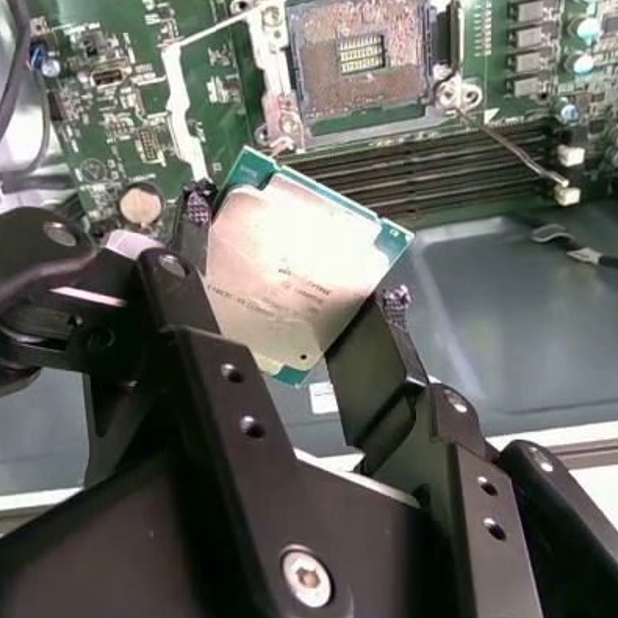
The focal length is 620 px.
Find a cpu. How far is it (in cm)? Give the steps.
Location: (280, 285)
Opposite edges: (209, 232), (356, 312)
Apparent span = √((356 − 209)² + (312 − 232)²) = 167 px
Actual span ≈ 4.2 cm
Distance from the camera = focal length × actual span ÷ apparent span = 620 × 4.2 ÷ 167 = 15.6 cm
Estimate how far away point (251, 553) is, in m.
0.063
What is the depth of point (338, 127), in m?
0.285
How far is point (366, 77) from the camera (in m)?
0.270
